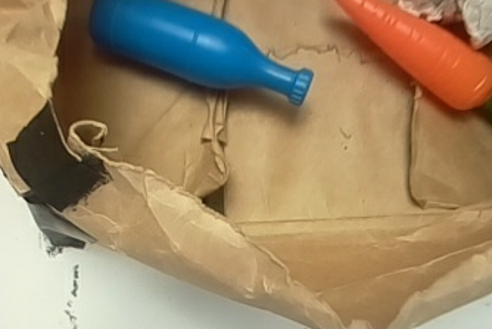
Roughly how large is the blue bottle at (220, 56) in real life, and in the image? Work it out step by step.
Real size ~ 11.5 cm
Edge pixels: (92, 8), (308, 89)
Size in the image = sqrt((308 - 92)**2 + (89 - 8)**2) = 231 px
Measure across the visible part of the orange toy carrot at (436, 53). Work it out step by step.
Real size ~ 2.8 cm
Edge pixels: (418, 83), (450, 33)
Size in the image = sqrt((450 - 418)**2 + (83 - 33)**2) = 59 px
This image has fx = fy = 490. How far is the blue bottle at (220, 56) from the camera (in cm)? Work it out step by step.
Depth = focal length * real size / size in the image = 490 * 11.5 / 231 = 24.4 cm
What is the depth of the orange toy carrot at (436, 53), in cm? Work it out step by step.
Depth = focal length * real size / size in the image = 490 * 2.8 / 59 = 23.3 cm
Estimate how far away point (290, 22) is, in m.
0.265
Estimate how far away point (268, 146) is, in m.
0.265
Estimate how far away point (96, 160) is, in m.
0.136
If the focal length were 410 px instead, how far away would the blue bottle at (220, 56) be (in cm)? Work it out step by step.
Depth = focal length * real size / size in the image = 410 * 11.5 / 231 = 20.4 cm
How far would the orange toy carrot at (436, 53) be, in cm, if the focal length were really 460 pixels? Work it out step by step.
Depth = focal length * real size / size in the image = 460 * 2.8 / 59 = 21.8 cm
